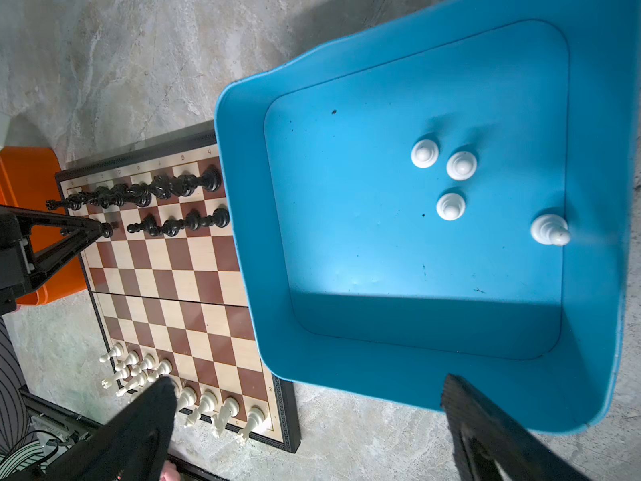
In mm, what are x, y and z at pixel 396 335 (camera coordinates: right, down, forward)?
(57, 67, 209)

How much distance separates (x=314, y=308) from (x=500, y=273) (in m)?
0.13

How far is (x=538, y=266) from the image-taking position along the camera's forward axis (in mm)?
165

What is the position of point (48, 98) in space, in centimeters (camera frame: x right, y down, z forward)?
(-33.1, -16.2, 31.0)

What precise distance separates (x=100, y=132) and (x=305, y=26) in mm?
259

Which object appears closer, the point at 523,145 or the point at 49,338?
the point at 523,145

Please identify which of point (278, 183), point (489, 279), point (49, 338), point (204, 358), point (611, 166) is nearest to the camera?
point (611, 166)

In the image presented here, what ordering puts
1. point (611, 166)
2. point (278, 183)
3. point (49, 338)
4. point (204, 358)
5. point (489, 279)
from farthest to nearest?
point (49, 338)
point (204, 358)
point (278, 183)
point (489, 279)
point (611, 166)

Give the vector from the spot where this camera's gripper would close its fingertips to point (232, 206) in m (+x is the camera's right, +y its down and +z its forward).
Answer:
(-0.051, -0.070, 0.076)

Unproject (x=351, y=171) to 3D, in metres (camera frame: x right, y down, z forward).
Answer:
(0.022, -0.046, 0.193)

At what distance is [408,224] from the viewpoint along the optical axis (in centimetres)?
18.8

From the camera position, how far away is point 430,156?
0.17m

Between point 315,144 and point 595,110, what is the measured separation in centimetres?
14.4

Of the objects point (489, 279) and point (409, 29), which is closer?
point (409, 29)

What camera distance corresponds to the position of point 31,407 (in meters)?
0.58

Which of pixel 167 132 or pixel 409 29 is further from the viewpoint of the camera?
pixel 167 132

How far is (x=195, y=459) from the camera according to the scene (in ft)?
1.20

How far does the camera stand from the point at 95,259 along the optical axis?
321 millimetres

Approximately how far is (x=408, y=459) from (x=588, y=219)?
0.22 metres

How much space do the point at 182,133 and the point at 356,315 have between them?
219 mm

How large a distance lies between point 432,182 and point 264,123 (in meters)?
0.13

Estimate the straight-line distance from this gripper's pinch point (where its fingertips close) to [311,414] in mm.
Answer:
203

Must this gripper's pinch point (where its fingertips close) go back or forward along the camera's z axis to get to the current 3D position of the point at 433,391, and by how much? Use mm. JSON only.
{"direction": "forward", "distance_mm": 67}

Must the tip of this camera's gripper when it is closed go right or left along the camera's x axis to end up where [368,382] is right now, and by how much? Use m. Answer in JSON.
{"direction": "right", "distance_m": 0.035}

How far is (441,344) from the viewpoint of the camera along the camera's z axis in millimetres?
198

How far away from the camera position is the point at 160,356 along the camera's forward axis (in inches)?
12.42

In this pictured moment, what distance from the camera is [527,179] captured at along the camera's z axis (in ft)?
0.52
